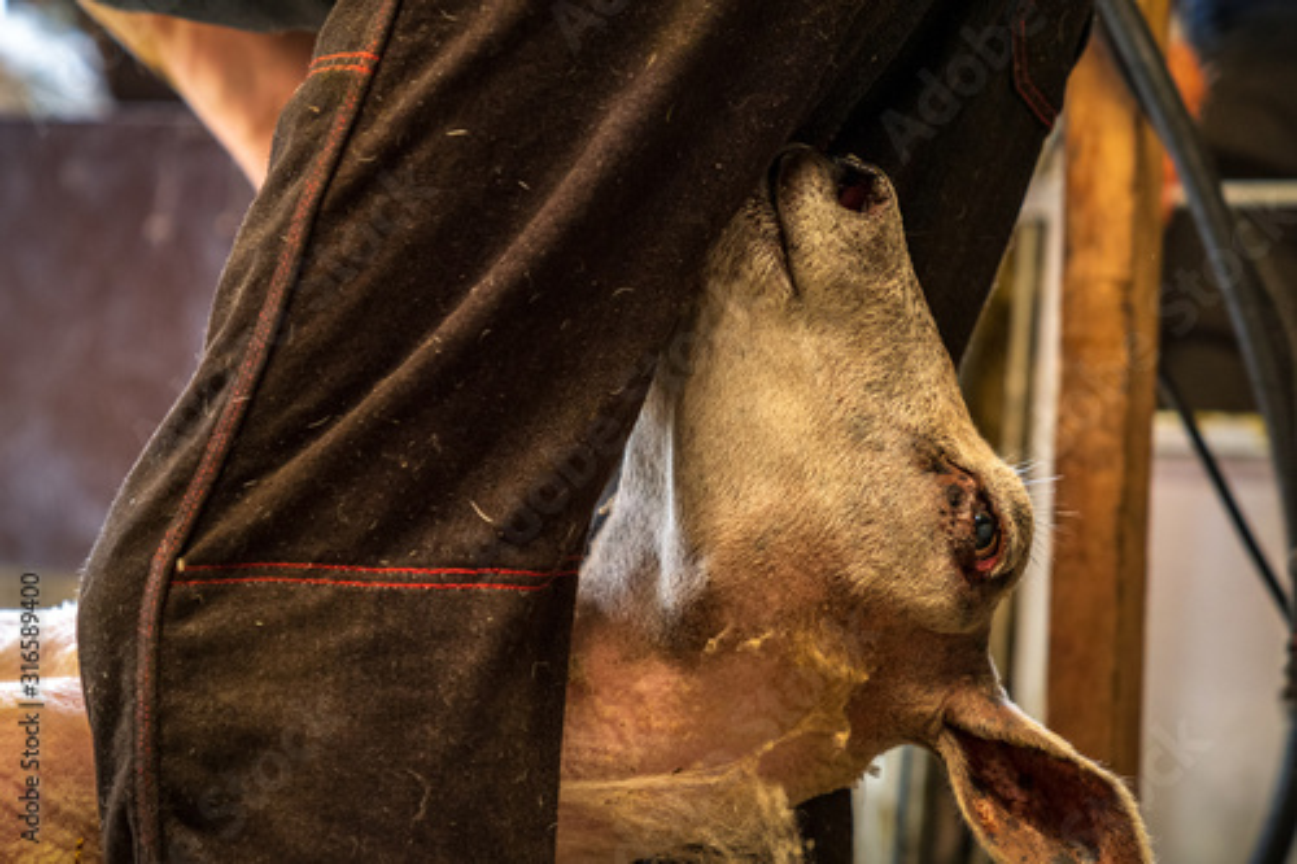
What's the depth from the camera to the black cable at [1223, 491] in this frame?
Its depth is about 961 millimeters.

